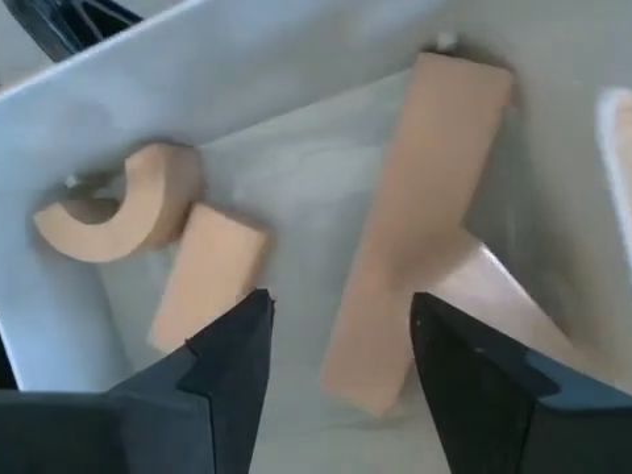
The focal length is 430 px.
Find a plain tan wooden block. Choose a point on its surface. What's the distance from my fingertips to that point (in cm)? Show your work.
Where the fingertips would meet: pixel (342, 316), depth: about 11.0 cm
Plain tan wooden block: pixel (92, 231), depth: about 15.9 cm
Forward = object depth - fingertip depth = 15.9 - 11.0 = 4.9 cm
Right of the fingertips: about -8.9 cm
Down from the fingertips: about -2.3 cm
Total distance = sqrt(forward^2 + right^2 + down^2) = sqrt(4.9^2 + (-8.9)^2 + (-2.3)^2) = 10.4 cm
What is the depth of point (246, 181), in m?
0.169
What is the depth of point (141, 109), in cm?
12.8
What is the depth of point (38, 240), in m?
0.170
